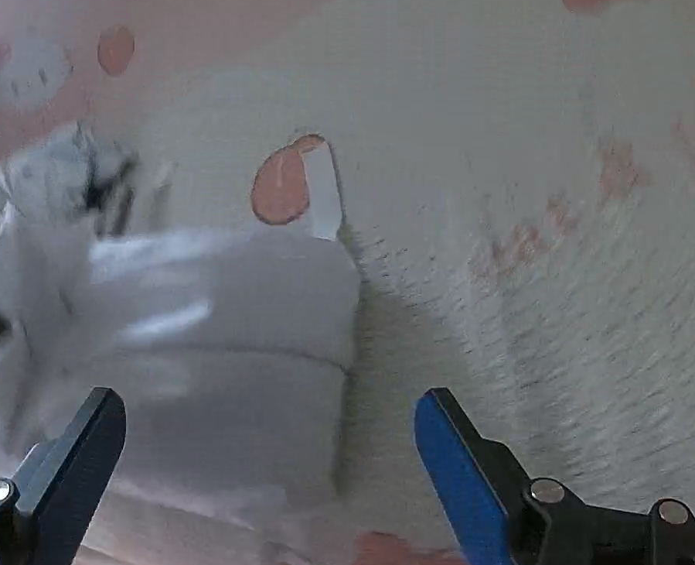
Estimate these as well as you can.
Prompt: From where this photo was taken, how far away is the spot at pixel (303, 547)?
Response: 0.167 metres

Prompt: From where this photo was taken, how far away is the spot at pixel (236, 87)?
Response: 0.310 metres

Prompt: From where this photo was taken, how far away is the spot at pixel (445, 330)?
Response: 0.168 metres

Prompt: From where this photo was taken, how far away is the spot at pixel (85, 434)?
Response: 0.086 metres

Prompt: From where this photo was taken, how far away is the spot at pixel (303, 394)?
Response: 0.159 metres

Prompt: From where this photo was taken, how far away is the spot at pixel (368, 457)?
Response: 0.167 metres

